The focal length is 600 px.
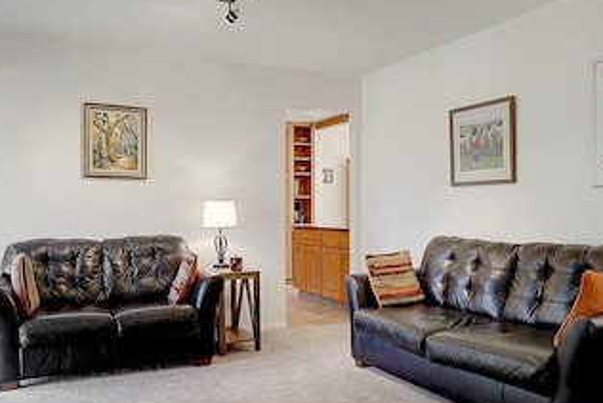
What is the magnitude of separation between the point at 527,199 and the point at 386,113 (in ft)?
6.61

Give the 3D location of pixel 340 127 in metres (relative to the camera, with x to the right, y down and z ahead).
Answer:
(0.55, -0.99, 8.10)

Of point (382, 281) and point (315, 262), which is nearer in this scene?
point (382, 281)

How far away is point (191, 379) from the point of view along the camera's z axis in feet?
13.4

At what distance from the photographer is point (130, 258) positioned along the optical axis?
477 cm

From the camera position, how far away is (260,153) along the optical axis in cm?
563

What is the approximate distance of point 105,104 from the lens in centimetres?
509

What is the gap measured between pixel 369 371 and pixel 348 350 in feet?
2.16

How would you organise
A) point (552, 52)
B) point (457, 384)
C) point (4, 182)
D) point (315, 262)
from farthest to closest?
1. point (315, 262)
2. point (4, 182)
3. point (552, 52)
4. point (457, 384)

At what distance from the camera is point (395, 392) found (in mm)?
3647

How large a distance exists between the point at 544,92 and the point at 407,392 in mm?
2203

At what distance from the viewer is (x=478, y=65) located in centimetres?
460

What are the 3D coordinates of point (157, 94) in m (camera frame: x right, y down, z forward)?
(-1.20, -0.90, 5.28)

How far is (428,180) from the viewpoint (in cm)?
519

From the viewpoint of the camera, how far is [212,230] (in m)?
5.47

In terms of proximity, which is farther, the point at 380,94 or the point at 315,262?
the point at 315,262

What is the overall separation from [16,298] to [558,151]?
3.71 m

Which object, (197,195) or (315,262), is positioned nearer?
(197,195)

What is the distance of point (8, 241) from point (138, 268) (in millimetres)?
989

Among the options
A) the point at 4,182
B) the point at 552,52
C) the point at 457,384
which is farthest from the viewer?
the point at 4,182

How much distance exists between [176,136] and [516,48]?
2882 millimetres

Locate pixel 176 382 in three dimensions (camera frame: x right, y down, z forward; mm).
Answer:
(-810, 1200, 3995)

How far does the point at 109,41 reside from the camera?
4.96 meters
